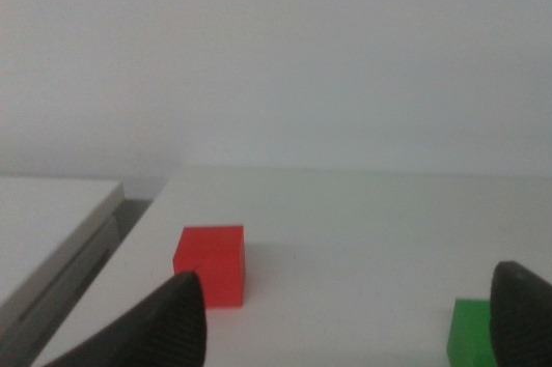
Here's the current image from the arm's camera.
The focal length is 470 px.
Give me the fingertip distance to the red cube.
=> roughly 27.5 cm
